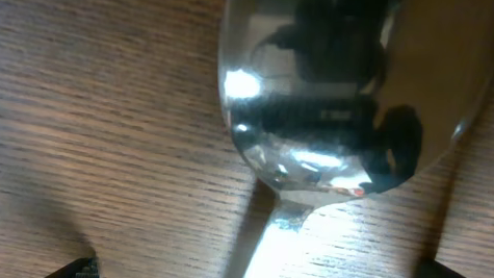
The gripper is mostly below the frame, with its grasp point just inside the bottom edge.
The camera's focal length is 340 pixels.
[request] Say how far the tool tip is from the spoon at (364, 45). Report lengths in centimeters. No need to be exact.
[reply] 7 centimeters.
